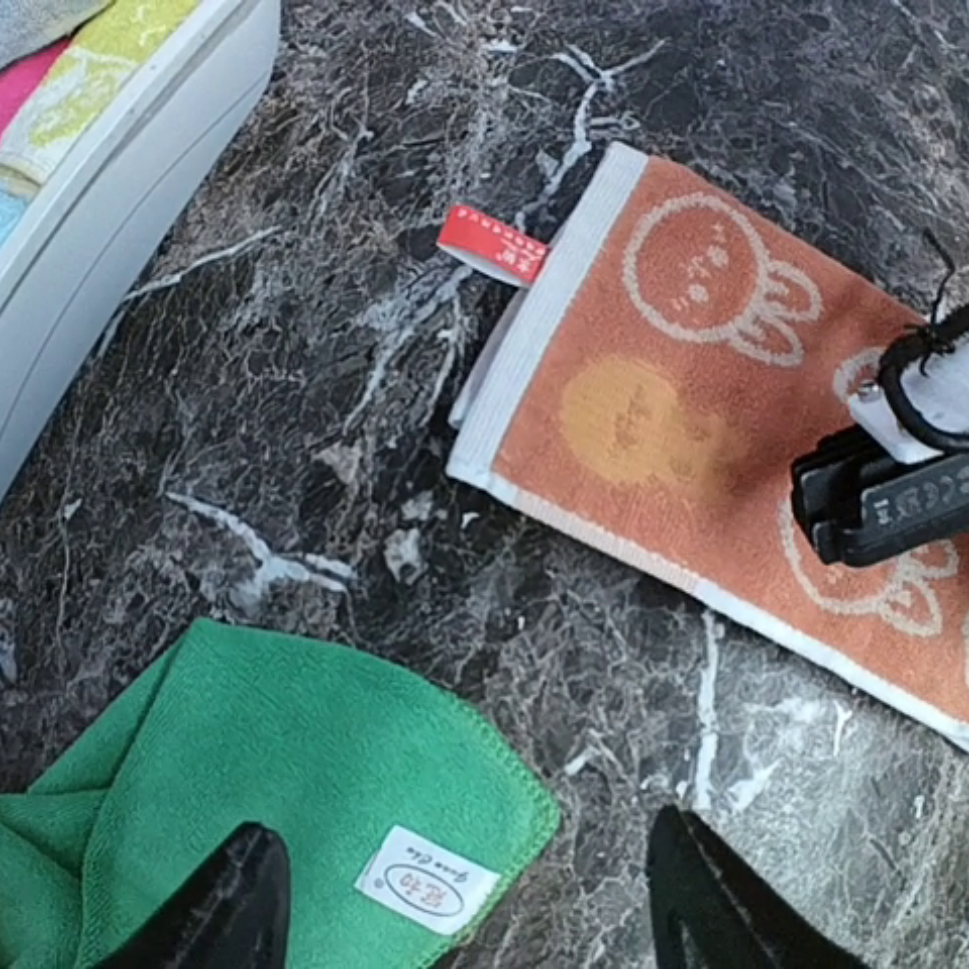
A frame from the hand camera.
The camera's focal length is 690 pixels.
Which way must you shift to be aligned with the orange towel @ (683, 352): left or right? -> Right!
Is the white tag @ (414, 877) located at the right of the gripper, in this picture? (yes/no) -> no
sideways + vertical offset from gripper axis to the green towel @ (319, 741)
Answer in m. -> It's 0.042 m left and 0.059 m down.
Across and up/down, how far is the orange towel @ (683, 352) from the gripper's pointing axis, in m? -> Move 0.068 m right and 0.042 m up.
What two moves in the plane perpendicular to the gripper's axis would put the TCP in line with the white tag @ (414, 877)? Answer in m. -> The gripper should go 0.014 m left and 0.090 m down.
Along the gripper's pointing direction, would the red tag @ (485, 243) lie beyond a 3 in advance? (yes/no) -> yes
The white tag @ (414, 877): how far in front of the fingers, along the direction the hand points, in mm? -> Around 56 mm forward.
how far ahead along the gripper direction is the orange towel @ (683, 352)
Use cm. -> The orange towel @ (683, 352) is 14.3 cm ahead.
